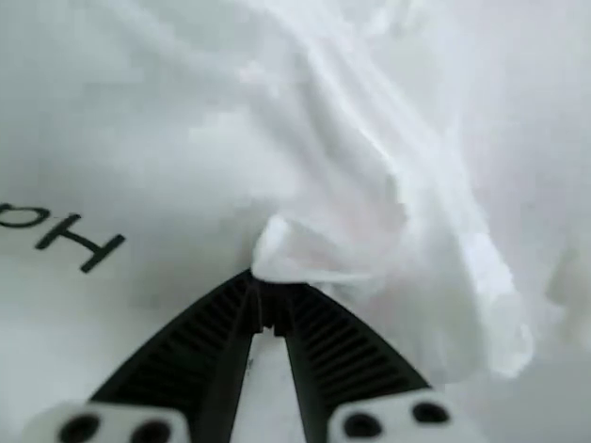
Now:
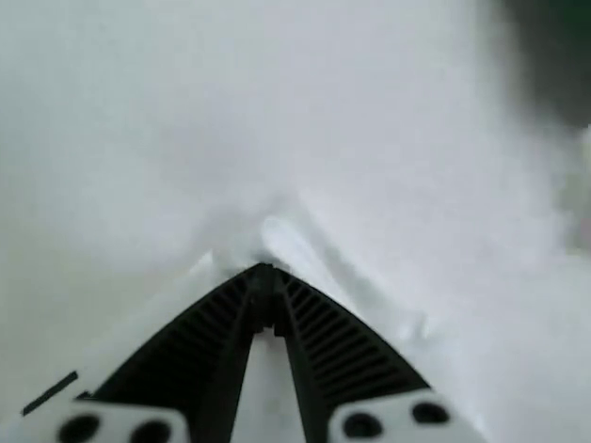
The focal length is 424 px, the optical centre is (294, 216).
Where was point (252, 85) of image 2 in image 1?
out of view
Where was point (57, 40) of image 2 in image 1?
out of view
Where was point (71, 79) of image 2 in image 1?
out of view
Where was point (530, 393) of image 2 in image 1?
[508, 123]
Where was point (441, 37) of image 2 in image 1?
out of view
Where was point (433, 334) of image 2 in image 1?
[401, 50]
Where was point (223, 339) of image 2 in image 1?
on the gripper
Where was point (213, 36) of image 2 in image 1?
out of view
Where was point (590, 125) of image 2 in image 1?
out of view
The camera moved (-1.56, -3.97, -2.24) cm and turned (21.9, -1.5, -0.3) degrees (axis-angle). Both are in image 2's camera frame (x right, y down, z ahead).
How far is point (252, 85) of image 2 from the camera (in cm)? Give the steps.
In image 1: out of view, so can't triangulate
Depth ≈ 15.5 cm
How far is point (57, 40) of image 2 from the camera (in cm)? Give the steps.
In image 1: out of view, so can't triangulate
Depth ≈ 15.9 cm
